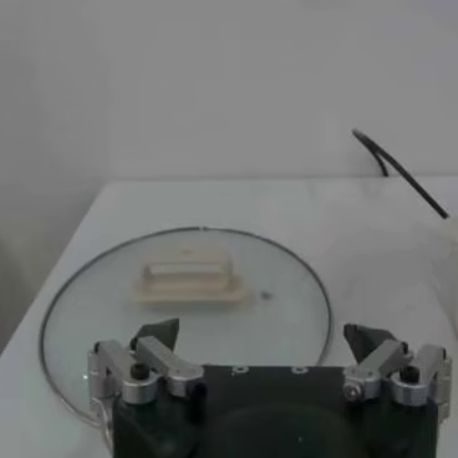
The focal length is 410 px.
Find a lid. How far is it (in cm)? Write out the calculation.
Position in the image: (218, 279)
Endpoints: (40, 351), (317, 276)
Size in the image = sqrt((317 - 40)**2 + (351 - 276)**2) = 287 px
True size ~ 27.9 cm
Distance = focal length * true size / size in the image = 410 * 27.9 / 287 = 39.9 cm
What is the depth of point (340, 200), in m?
0.587
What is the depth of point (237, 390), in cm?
15.0
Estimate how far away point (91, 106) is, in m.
0.578
